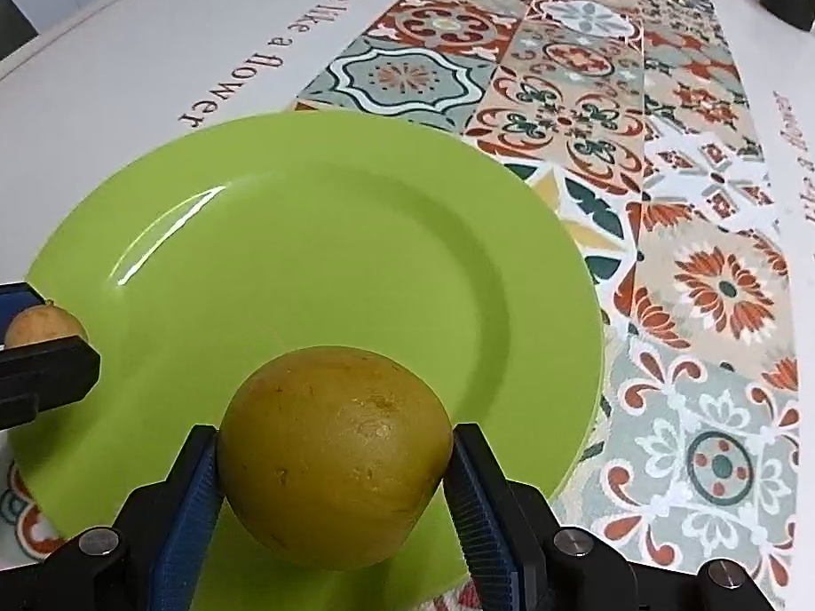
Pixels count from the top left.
The vector from the green fruit at <334, 446> to the green plate at <260, 237> has a length of 15 cm.
Of the green plate at <260, 237> and the green fruit at <334, 446>, the more remote from the camera is the green plate.
To fit around the green fruit at <334, 446>, the fingers should spread 4 cm.
The patterned table runner at <585, 65> lies at roughly 33 cm from the camera.
